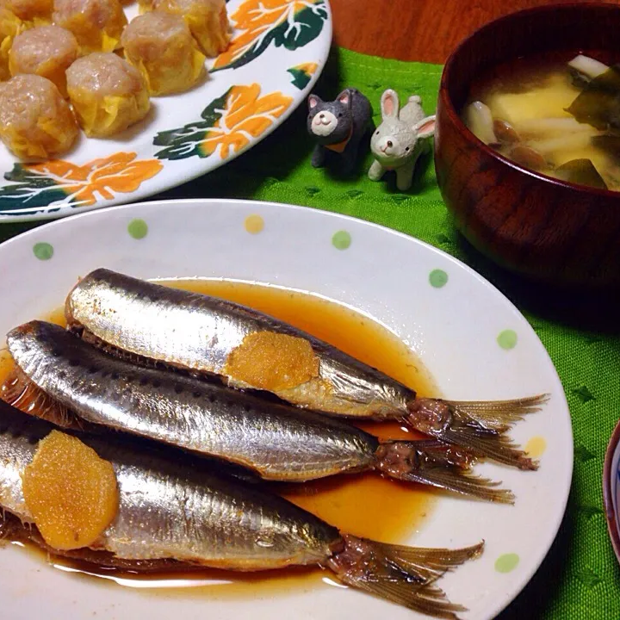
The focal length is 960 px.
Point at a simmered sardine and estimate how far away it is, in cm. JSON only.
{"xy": [221, 418], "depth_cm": 29.5}
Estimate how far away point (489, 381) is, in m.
0.30
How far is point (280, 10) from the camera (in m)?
0.43
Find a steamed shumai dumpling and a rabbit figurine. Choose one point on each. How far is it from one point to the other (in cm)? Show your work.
Steamed shumai dumpling: at (33, 117), depth ≈ 36.7 cm
Rabbit figurine: at (400, 139), depth ≈ 35.3 cm
Difference in the image plane ≈ 13.9 cm
Depth difference = 36.7 − 35.3 = 1.4 cm
Straight-line distance = √(difference in the image plane² + depth difference²) = √(13.9² + 1.4²) = 14.0 cm
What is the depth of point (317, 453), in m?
0.29
